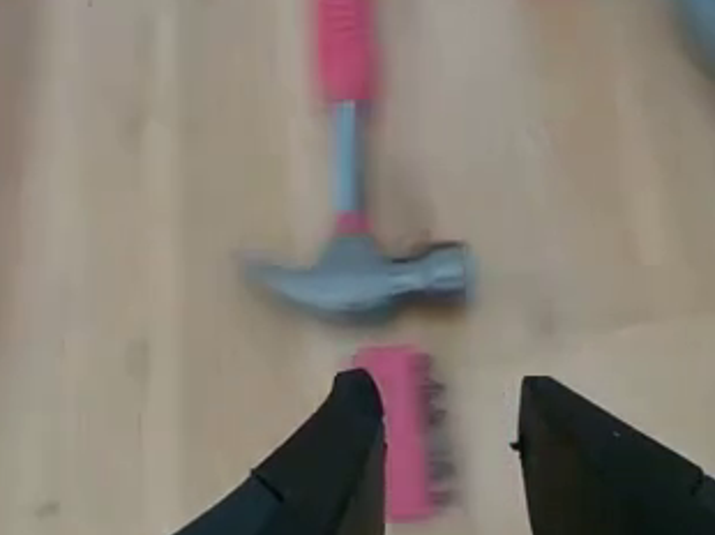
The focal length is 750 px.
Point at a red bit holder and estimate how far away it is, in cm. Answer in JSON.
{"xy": [420, 469], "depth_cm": 21.0}
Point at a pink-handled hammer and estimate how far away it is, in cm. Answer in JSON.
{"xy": [358, 284], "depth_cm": 22.5}
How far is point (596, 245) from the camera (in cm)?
23.5
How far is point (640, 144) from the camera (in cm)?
24.5
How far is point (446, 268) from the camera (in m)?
0.221
